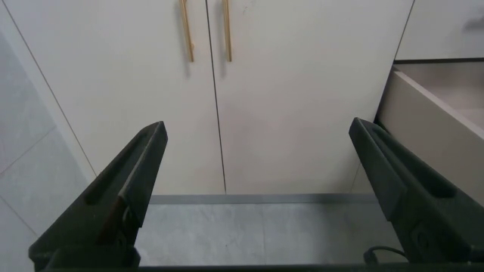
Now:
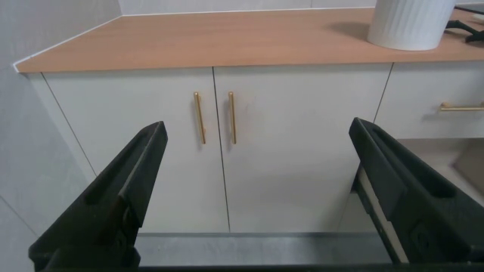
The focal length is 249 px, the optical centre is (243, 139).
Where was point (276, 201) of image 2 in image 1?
[279, 151]
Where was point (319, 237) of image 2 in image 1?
[328, 203]
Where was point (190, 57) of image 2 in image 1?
out of view
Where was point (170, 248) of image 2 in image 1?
[157, 215]
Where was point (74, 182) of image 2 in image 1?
[37, 118]
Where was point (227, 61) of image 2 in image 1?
out of view
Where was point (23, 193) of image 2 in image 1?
out of view
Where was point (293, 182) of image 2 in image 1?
[299, 124]
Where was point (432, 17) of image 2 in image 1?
out of view
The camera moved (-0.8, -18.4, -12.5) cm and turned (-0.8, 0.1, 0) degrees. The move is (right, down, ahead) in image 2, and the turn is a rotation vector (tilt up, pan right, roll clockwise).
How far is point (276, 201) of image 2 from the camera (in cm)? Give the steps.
Same point in image 1: (279, 151)
Lens distortion: small
Without the rotation = (279, 151) rotated by (0.8, -0.1, 0) degrees = (279, 148)
Shift in y = 148 - 201 = -53 px
Pixels from centre = 148 - 139 = 9 px
Depth = (focal length * move down - pixels from centre * move ahead) / shift = (249 * (-18.4) - 9 * (-12.5)) / (-53) = (-4581.6 - (-112.5)) / (-53) = -4469.1 / (-53) = 84.3 cm
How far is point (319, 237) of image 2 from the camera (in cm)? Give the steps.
Same point in image 1: (328, 203)
Lens distortion: small
Without the rotation = (328, 203) rotated by (0.8, -0.1, 0) degrees = (327, 199)
Shift in y = 199 - 237 = -38 px
Pixels from centre = 199 - 139 = 60 px
Depth = (focal length * move down - pixels from centre * move ahead) / shift = (249 * (-18.4) - 60 * (-12.5)) / (-38) = (-4581.6 - (-750)) / (-38) = -3831.6 / (-38) = 100.8 cm
